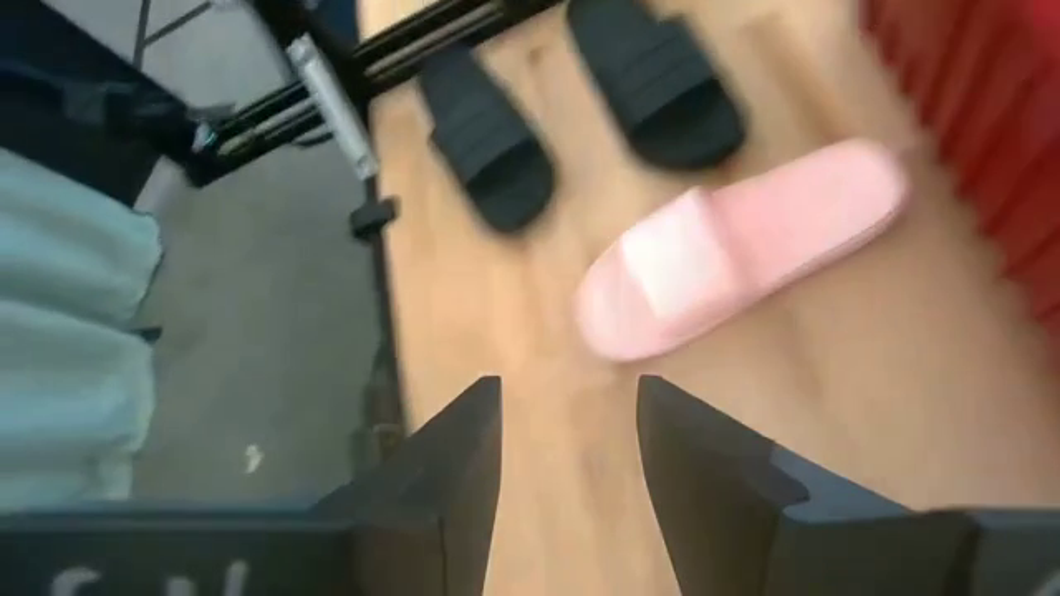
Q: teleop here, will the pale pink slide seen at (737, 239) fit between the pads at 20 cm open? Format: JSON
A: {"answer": true}
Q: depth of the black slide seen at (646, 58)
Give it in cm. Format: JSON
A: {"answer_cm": 45.1}
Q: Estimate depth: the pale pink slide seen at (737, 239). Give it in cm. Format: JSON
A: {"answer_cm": 41.1}
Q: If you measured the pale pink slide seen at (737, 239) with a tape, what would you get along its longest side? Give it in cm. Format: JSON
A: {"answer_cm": 25.9}
